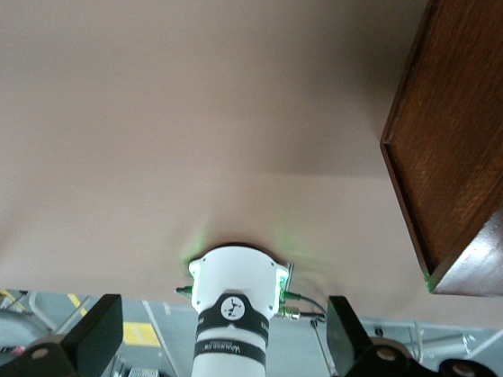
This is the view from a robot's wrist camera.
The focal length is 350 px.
<question>how far is the box located at <469, 142> in front of gripper along the direction its pointing</question>
<answer>100 millimetres</answer>
<question>Side offset from my fingertips to the box located at <469, 142>?</question>
<answer>175 millimetres to the right</answer>
